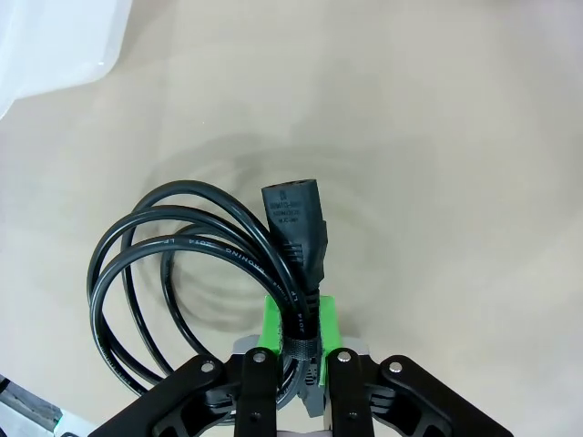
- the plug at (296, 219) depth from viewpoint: 126 mm.
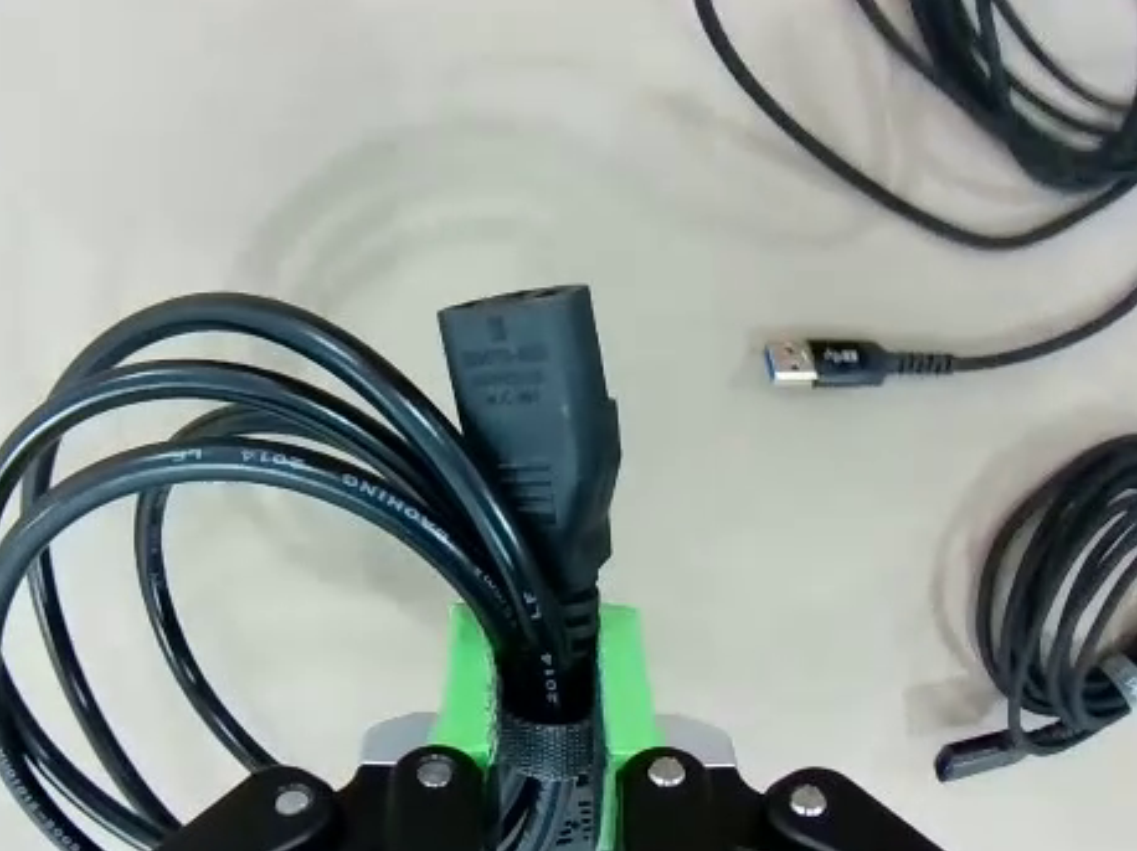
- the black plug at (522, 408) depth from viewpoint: 126 mm.
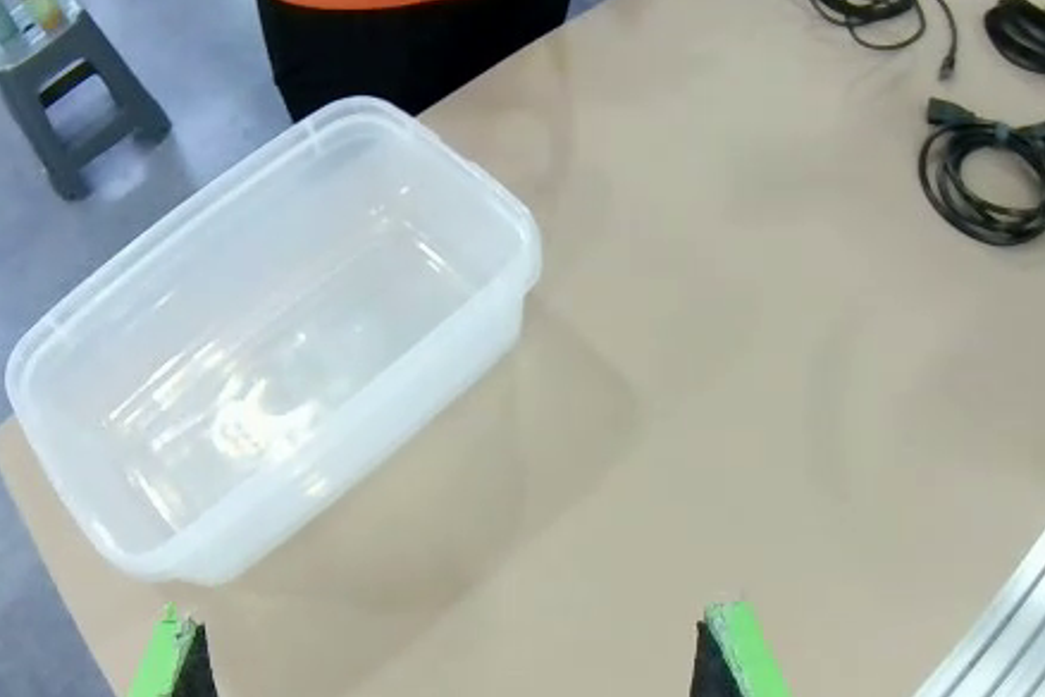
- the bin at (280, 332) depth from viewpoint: 638 mm.
